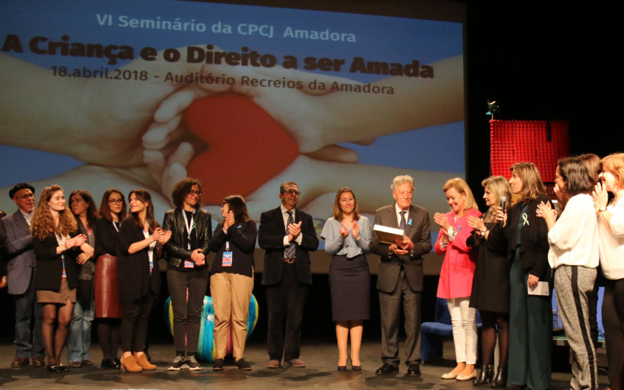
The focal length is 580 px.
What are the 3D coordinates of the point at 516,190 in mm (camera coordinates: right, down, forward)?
(1442, -32, 4113)

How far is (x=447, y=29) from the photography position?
6793mm

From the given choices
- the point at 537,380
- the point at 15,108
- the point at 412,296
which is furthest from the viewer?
the point at 15,108

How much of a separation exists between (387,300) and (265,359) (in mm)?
1444

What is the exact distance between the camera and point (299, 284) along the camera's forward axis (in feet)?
16.1

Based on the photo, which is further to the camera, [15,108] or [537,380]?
[15,108]

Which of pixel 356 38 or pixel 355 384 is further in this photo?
pixel 356 38

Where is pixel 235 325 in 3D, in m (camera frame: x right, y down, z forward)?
(-0.63, 1.07, 4.76)

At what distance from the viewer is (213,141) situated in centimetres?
614

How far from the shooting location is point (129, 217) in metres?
4.73

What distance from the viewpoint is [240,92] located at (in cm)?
626

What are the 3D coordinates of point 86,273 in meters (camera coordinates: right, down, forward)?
(-1.88, 0.66, 4.86)

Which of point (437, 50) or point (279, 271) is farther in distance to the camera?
point (437, 50)

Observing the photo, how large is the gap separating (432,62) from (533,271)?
3.47 metres

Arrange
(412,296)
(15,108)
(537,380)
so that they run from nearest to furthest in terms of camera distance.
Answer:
(537,380)
(412,296)
(15,108)

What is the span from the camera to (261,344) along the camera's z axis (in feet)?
20.5

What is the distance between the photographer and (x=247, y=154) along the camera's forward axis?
6.19m

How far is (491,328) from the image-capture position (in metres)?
4.24

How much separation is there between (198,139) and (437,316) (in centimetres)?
303

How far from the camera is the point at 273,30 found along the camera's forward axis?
6422mm

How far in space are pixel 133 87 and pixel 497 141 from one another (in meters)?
3.95

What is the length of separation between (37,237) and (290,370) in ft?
7.46

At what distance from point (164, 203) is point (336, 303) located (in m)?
2.33
